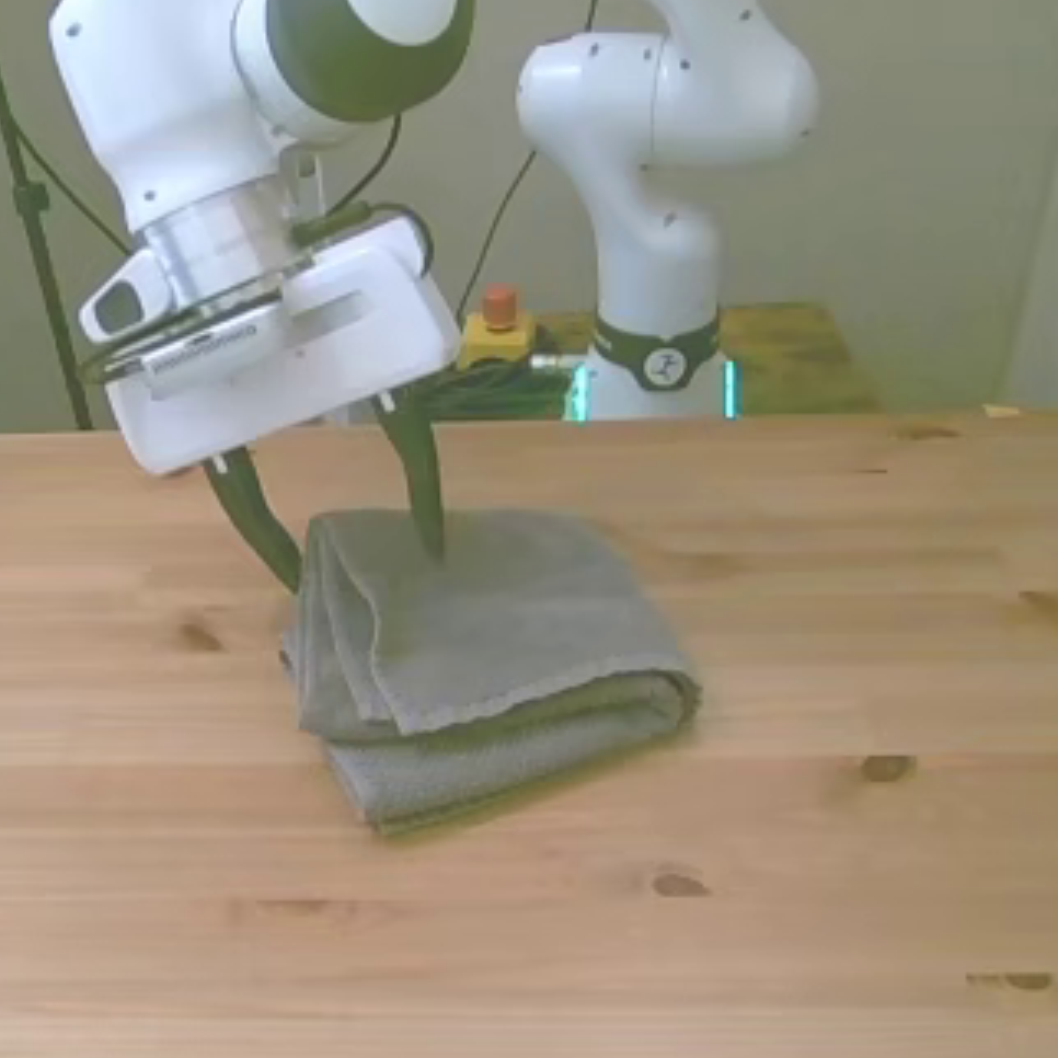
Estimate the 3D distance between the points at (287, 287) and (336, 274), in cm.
2.9
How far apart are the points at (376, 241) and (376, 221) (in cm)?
1.4
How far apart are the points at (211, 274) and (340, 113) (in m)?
0.103
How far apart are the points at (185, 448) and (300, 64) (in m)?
0.225
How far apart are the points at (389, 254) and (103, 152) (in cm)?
15.4
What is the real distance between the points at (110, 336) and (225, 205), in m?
0.103
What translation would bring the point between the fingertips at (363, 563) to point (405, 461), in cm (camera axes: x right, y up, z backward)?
2.6, 5.7, 4.0
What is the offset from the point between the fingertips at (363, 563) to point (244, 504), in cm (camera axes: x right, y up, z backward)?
-6.7, 3.4, 0.7
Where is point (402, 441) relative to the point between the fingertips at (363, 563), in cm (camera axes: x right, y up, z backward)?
2.5, 6.7, 4.4
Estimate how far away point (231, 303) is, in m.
0.678
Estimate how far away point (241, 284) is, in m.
0.673
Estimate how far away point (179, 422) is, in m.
0.724
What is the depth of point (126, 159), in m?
0.656
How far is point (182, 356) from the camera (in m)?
0.713
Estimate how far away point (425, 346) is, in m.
0.674
